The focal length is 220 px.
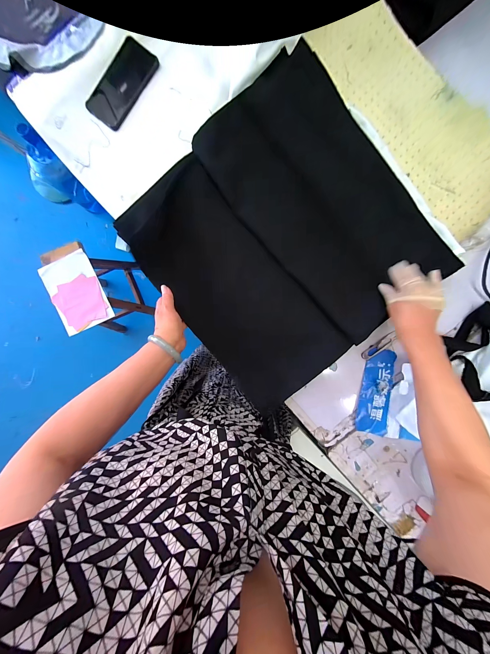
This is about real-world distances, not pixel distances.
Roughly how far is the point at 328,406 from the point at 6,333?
6.233 feet

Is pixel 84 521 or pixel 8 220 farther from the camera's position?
pixel 8 220

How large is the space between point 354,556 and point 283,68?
708 mm

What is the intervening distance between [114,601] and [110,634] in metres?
0.01

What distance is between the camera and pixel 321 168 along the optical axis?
40.0 cm

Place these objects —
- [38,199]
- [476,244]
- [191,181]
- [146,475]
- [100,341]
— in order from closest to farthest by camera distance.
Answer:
[146,475] < [191,181] < [476,244] < [38,199] < [100,341]

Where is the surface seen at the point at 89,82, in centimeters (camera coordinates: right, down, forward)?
(-31.5, -49.6, 44.7)

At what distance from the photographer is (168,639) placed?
107 millimetres

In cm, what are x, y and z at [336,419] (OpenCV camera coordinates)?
(21.4, 21.5, 51.4)

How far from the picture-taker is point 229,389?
0.56 meters

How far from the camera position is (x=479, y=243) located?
0.47m

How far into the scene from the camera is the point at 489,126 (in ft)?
1.45

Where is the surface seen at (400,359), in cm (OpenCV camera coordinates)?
(34.0, 7.1, 48.3)

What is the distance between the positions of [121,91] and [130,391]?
23.74 inches

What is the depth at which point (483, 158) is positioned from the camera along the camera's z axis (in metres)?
0.45

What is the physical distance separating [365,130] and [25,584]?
0.70 metres

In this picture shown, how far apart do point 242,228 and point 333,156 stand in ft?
0.66

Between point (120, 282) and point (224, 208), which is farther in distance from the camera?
point (120, 282)

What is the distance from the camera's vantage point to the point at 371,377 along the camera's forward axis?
19.64 inches

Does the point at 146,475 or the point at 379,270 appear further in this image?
the point at 379,270

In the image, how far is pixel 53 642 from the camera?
0.11 metres

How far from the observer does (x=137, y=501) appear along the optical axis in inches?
7.10

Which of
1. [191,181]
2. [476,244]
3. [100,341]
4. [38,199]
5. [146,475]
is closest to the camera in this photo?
[146,475]
